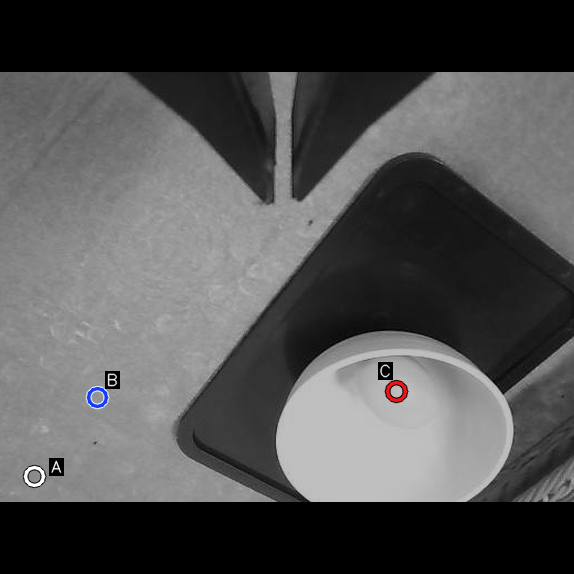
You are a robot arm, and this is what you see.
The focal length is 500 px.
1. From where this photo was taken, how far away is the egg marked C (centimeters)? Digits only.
28.5
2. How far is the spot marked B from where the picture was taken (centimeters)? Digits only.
35.7
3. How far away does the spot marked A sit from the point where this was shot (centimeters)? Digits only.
39.6
